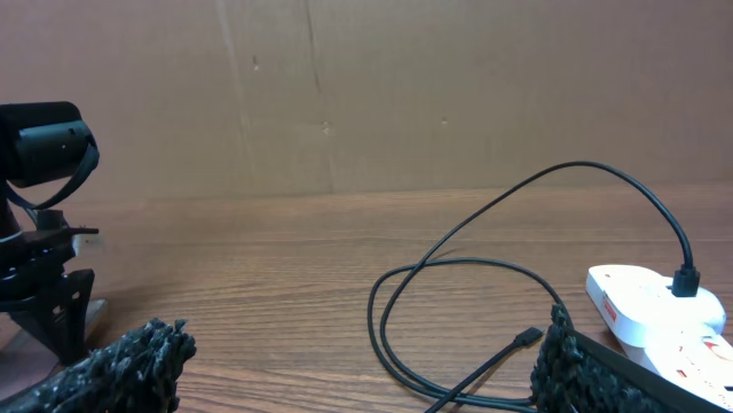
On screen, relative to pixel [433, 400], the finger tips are higher.
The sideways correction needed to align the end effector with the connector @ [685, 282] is 23 cm right.
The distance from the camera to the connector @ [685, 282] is 26 cm.
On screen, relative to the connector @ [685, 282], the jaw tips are lower.
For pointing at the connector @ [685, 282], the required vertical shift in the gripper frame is down.
